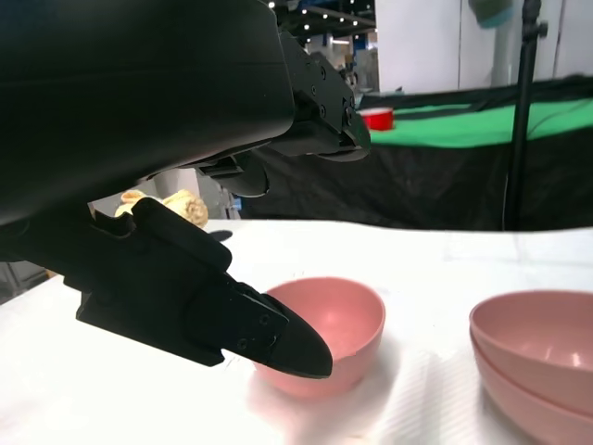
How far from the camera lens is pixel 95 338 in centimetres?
37.3

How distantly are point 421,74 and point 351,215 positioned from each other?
122.8 centimetres

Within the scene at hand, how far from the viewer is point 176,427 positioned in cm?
26.3

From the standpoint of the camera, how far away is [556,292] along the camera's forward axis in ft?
0.896

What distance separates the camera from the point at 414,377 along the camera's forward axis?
11.23 inches

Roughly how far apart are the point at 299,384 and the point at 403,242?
315 millimetres

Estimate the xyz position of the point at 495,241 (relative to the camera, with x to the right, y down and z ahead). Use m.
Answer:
(0.264, 0.026, 0.497)

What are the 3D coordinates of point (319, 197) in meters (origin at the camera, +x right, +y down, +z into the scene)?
(0.044, -0.061, 0.908)

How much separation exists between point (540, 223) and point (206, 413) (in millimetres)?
726

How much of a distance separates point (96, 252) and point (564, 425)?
9.20 inches

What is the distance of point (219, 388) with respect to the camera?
294mm

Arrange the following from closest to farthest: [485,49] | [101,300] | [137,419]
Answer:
[101,300] < [137,419] < [485,49]

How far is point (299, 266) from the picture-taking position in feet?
1.580

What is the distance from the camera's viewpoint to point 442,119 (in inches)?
33.17

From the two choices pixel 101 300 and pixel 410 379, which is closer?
pixel 101 300

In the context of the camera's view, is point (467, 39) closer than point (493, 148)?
No

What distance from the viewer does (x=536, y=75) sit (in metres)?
1.377
